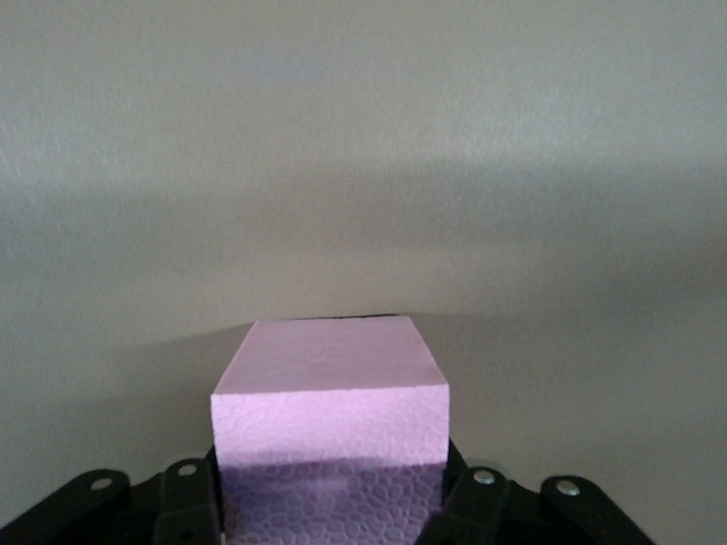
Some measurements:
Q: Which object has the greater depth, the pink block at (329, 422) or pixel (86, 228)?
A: pixel (86, 228)
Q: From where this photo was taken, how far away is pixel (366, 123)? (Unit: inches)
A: 6
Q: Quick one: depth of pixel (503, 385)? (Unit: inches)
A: 7
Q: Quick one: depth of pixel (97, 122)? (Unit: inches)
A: 6
